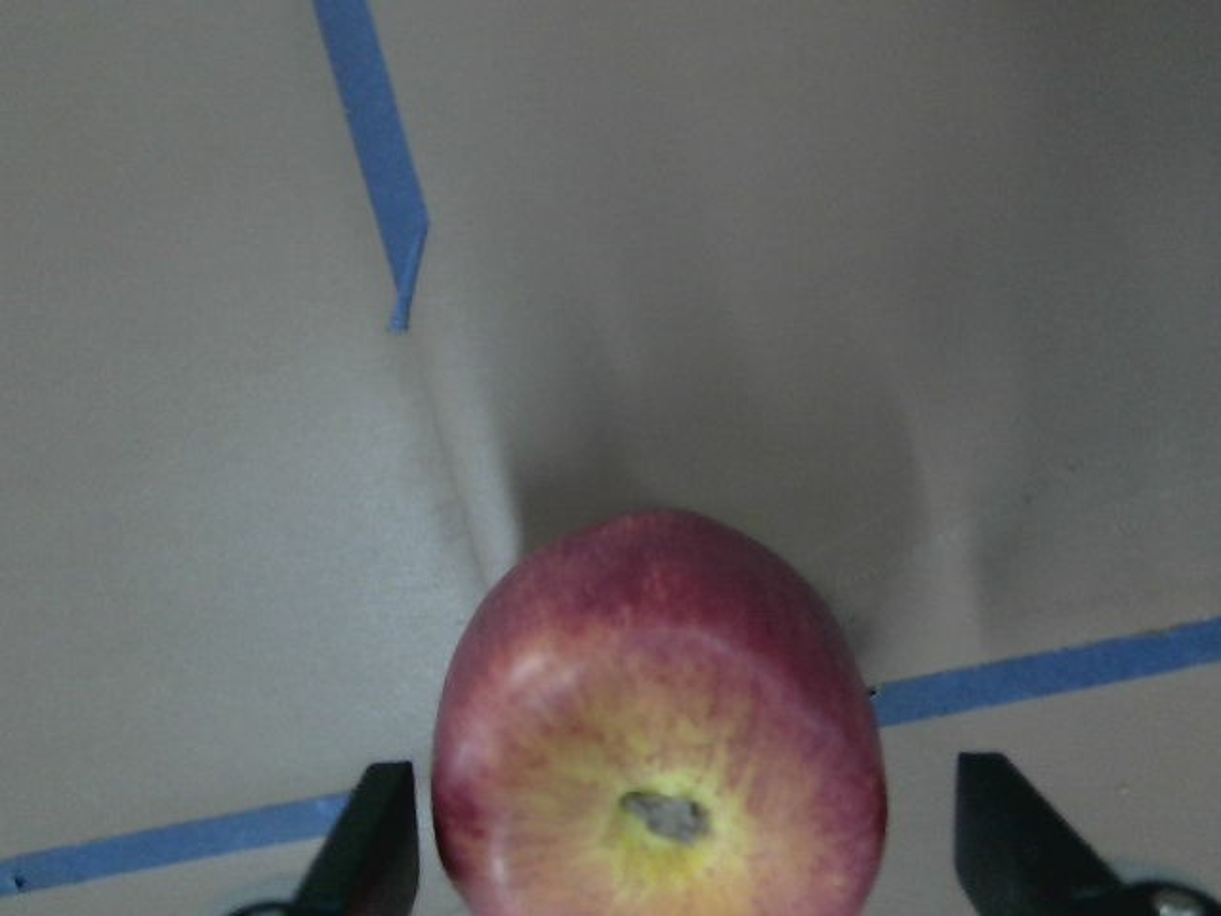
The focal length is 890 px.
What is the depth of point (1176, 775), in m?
0.181
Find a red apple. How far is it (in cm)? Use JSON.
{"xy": [659, 733], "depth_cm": 12.3}
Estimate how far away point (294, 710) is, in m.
0.191
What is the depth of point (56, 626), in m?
0.190
